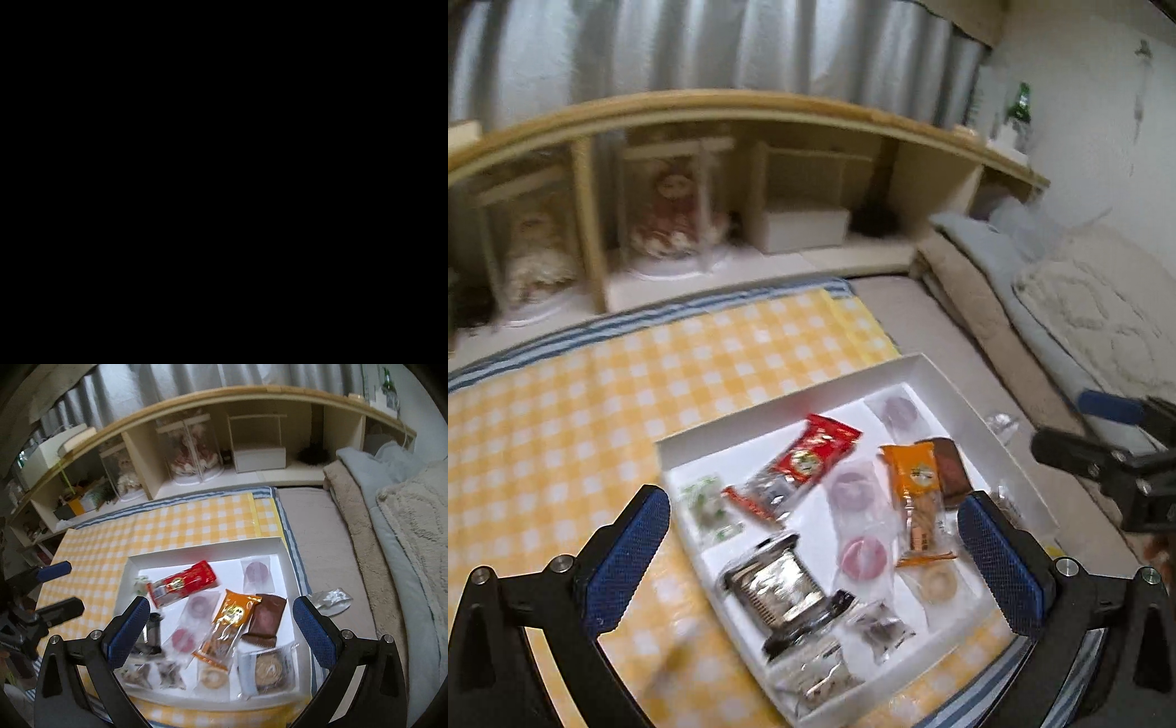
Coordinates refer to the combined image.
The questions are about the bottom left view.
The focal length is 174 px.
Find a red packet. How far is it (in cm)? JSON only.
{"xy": [185, 583], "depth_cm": 29.2}
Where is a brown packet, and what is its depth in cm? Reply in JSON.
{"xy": [266, 620], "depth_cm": 24.1}
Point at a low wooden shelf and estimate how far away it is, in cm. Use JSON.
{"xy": [196, 401], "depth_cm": 28.9}
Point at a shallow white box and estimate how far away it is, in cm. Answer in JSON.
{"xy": [202, 547], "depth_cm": 31.1}
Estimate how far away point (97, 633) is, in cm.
6.1
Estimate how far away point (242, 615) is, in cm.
24.1
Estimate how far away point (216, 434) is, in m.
0.50
